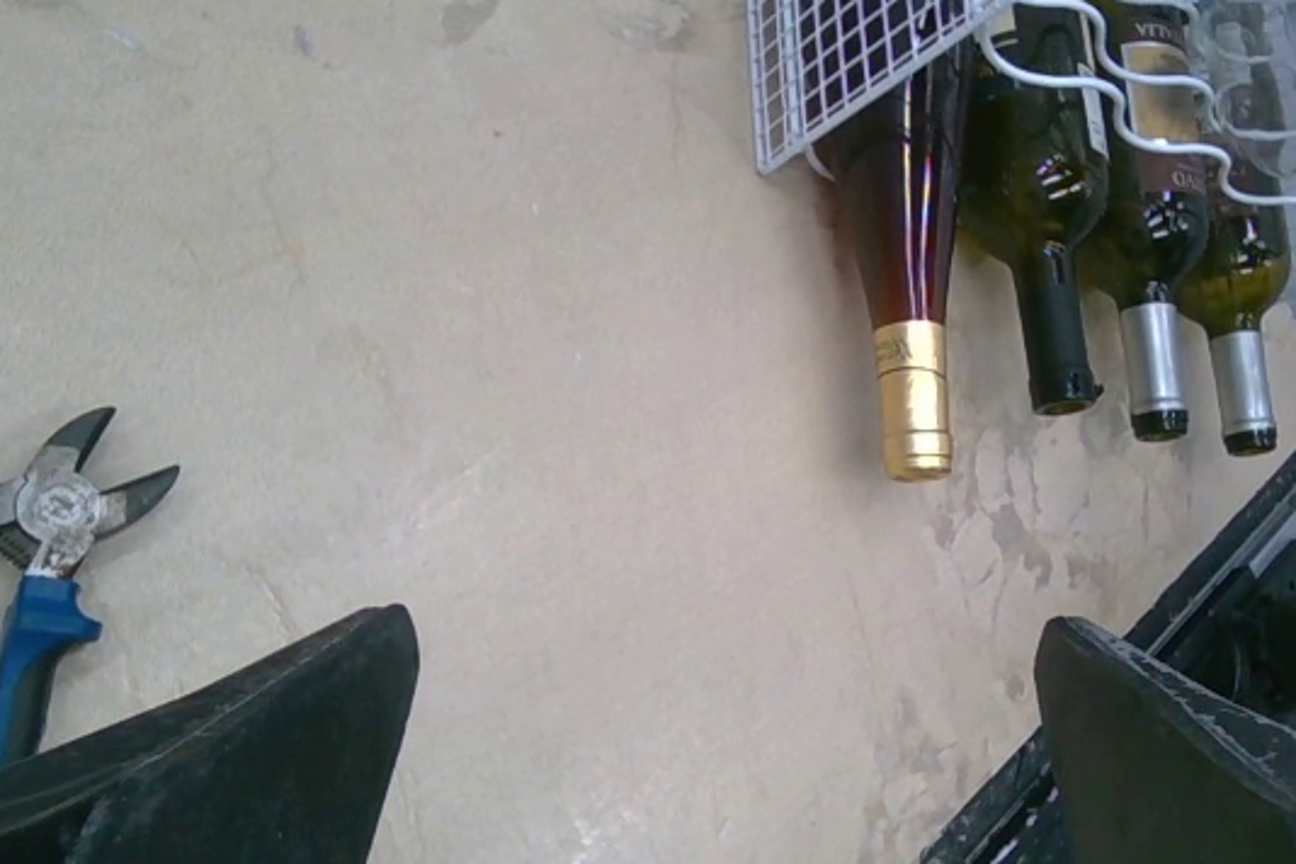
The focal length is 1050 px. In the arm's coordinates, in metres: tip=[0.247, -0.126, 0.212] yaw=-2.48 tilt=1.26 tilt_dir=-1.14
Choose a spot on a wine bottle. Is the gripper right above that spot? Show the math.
Wine bottle: pixel (1037, 124)
Going straight down, the gripper lands at: (325, 730)
Offset right in the image ≈ 0.257 m
Offset up in the image ≈ 0.285 m
Image right, in the arm's axes = (cos(yaw), sin(yaw)) = (cos(-2.48), sin(-2.48)) = (-0.789, -0.614)
Image up, in the arm's axes = (-sin(yaw), cos(yaw)) = (0.614, -0.789)
Move = offset right * image right + offset up * image up = 0.257 * (-0.789, -0.614) + 0.285 * (0.614, -0.789) = (-0.028, -0.383) m
Target = tip + move = (0.247, -0.126) + (-0.028, -0.383) = (0.219, -0.509) m
Distance to move = sqrt((-0.028)^2 + (-0.383)^2) = 0.384 m
Lined up (within 0.02 m)? 0.384 >= 0.02, so no
